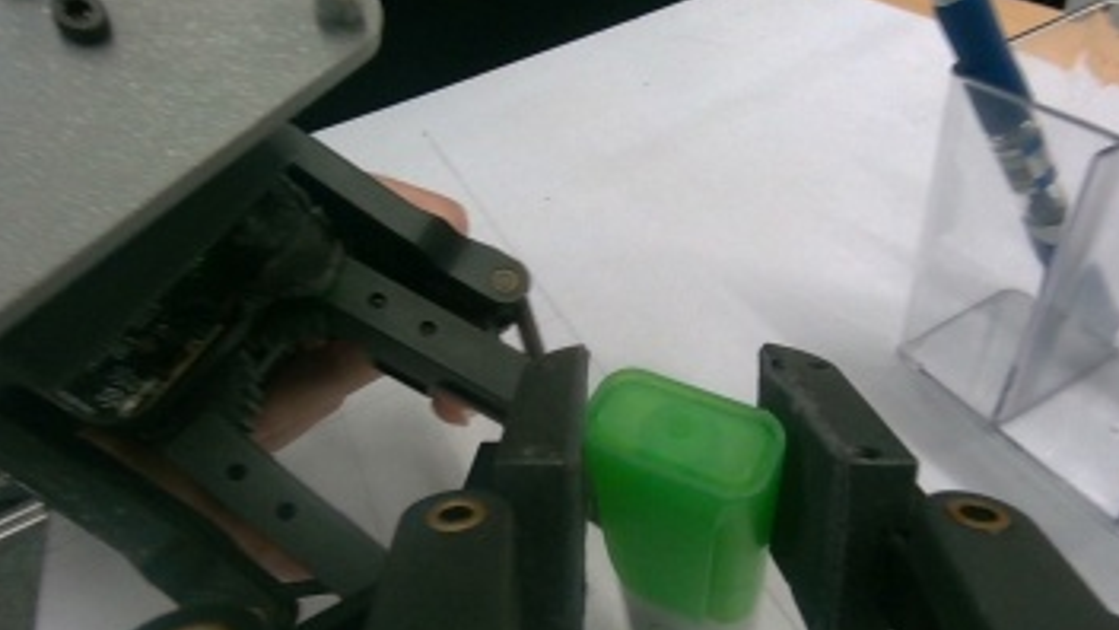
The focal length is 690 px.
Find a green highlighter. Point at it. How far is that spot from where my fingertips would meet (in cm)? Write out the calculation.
Where the fingertips would meet: pixel (666, 418), depth ≈ 11.2 cm
Green highlighter: pixel (685, 447), depth ≈ 8.4 cm
Ahead = object depth - fingertip depth = 8.4 - 11.2 = -2.8 cm
Right of the fingertips ≈ 0.0 cm
Down from the fingertips ≈ 0.1 cm
Total distance = √(ahead² + right² + down²) = √((-2.8)² + 0.0² + 0.1²) = 2.8 cm
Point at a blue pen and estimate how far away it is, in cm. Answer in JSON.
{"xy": [987, 65], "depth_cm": 16.3}
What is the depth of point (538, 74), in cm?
44.0
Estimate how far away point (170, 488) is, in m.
0.113
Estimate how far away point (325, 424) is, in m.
0.258
